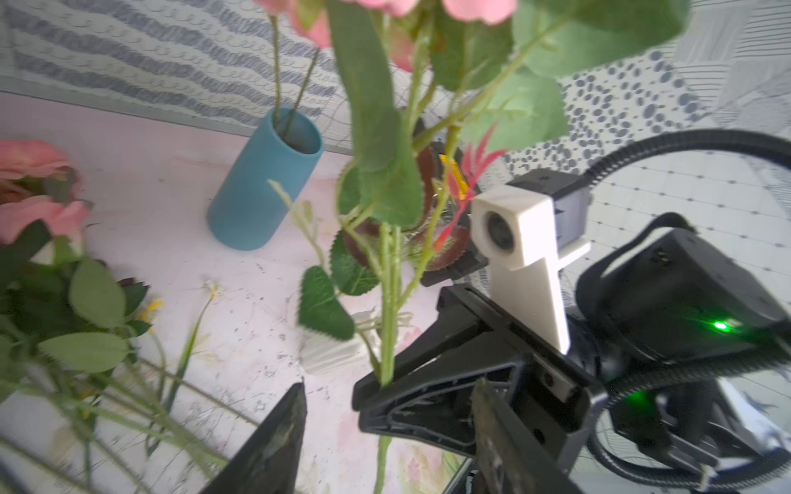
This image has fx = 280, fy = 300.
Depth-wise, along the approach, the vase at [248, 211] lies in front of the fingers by 11.0 inches.
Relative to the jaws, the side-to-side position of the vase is 7.3 inches to the left.
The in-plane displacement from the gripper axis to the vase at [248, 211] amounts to 7.3 inches to the left and 1.8 inches down.
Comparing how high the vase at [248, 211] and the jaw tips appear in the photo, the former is higher.
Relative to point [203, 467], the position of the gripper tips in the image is higher.
